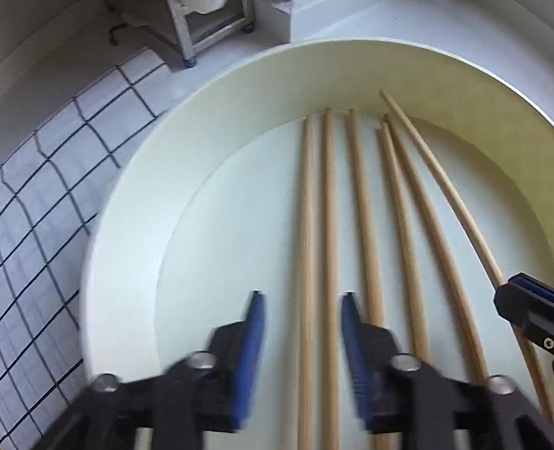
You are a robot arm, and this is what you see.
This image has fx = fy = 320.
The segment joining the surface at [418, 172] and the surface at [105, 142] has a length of 0.24 metres.
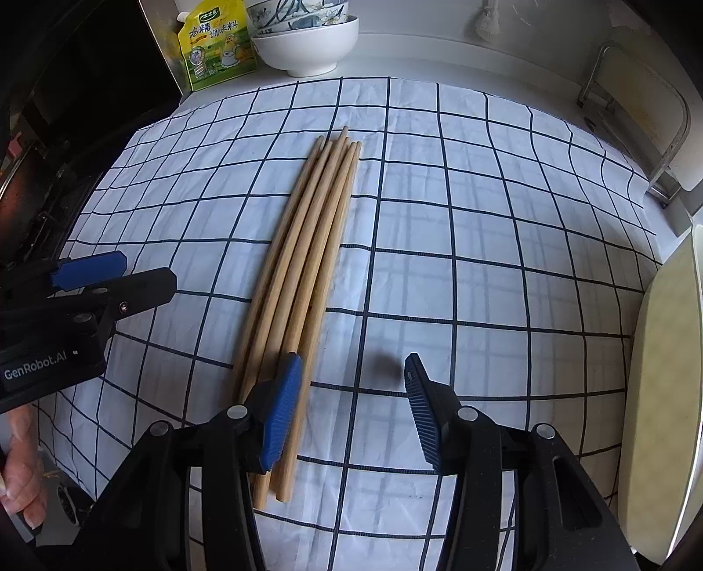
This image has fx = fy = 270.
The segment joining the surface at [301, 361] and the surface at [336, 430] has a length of 0.04 metres.
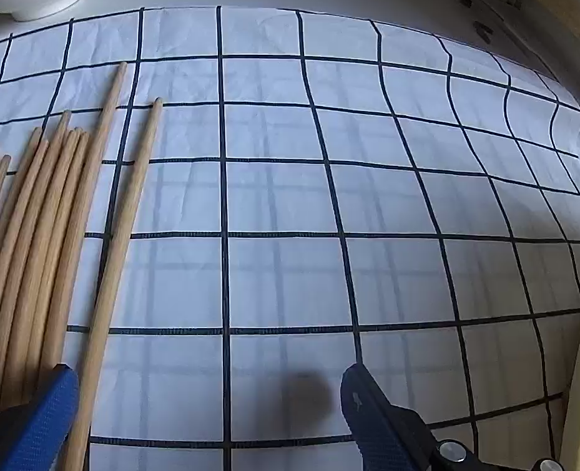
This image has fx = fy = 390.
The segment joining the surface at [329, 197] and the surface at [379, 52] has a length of 0.11 metres.
